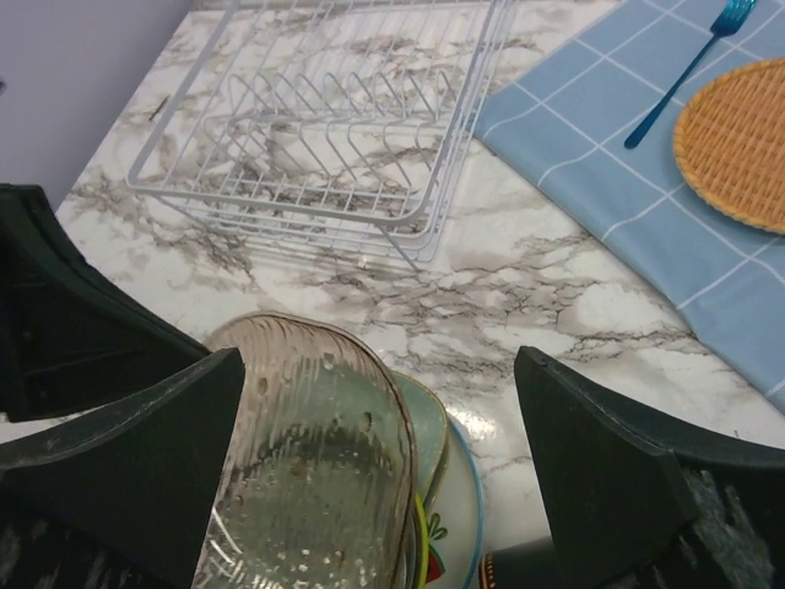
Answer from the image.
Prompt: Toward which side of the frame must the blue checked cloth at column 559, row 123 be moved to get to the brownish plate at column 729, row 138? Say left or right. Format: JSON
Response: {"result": "right"}

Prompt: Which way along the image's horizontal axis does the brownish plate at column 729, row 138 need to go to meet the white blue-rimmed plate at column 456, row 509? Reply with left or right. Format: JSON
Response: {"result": "left"}

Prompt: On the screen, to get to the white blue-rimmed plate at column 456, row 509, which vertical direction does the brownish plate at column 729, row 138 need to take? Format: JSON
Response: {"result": "down"}

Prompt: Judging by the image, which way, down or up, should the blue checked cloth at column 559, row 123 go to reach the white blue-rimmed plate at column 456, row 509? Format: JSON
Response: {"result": "down"}

